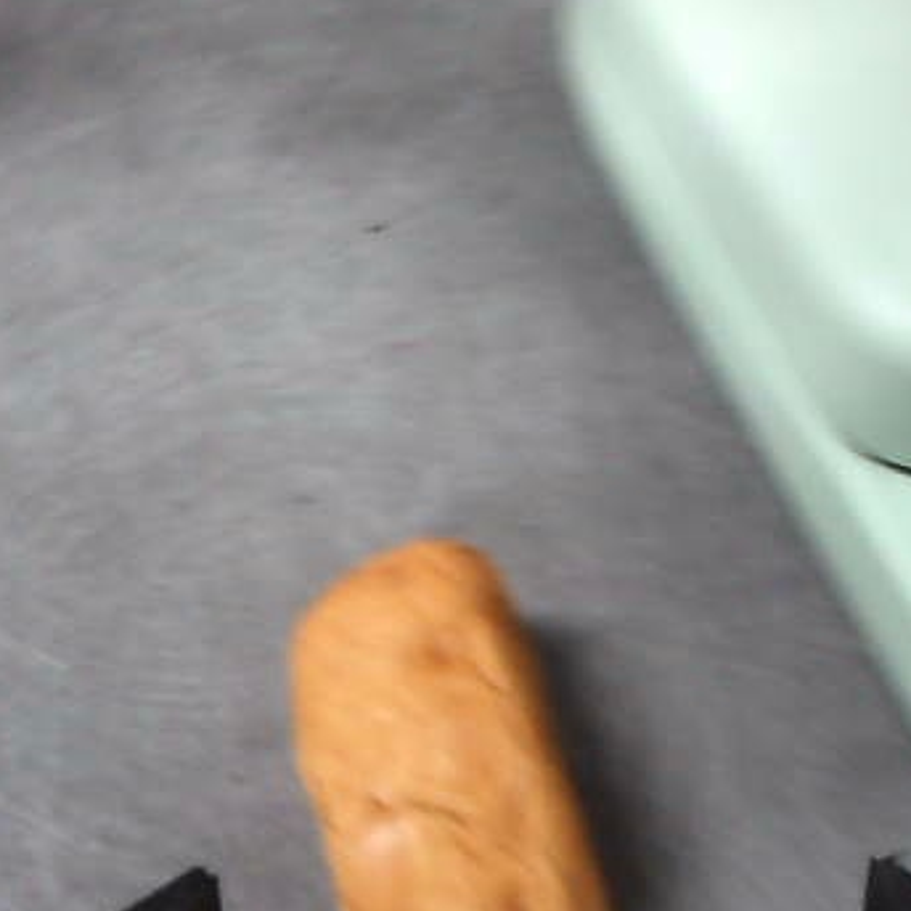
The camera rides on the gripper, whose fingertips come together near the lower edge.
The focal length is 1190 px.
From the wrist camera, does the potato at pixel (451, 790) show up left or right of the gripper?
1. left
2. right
1. left
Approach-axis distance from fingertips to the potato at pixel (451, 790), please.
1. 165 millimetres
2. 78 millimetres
2. 78 millimetres
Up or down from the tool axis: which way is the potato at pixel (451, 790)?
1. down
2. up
1. down
